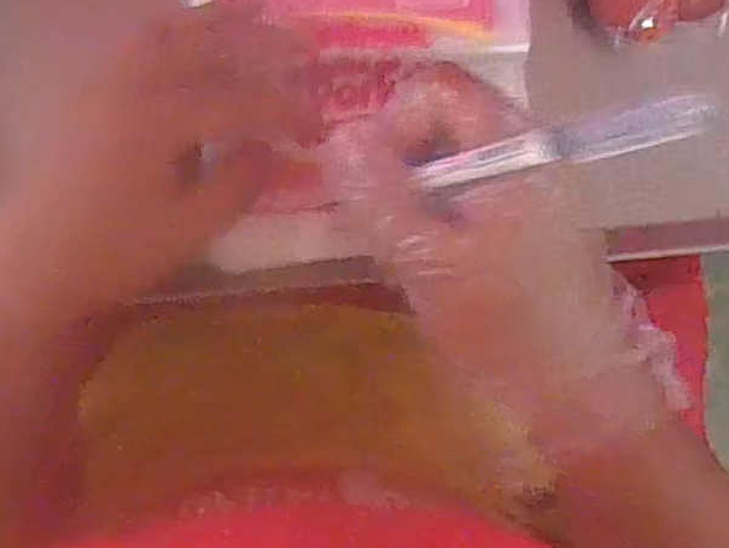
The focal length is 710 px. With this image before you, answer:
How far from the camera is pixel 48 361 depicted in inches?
15.74

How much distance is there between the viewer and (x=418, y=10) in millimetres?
339

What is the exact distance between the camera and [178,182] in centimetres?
34.5

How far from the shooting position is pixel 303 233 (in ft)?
1.140

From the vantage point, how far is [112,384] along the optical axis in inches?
16.25

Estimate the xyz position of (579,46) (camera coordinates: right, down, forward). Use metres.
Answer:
(0.109, -0.120, 0.381)

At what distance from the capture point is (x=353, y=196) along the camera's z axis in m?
0.294

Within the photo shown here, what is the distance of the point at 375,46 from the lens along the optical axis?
339mm

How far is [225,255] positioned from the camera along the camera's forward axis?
35.1 centimetres

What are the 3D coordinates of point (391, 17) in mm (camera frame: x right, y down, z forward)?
(12, -125, 339)

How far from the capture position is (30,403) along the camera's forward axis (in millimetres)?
394

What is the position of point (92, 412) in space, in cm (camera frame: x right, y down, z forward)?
(-16.0, 8.0, 40.8)
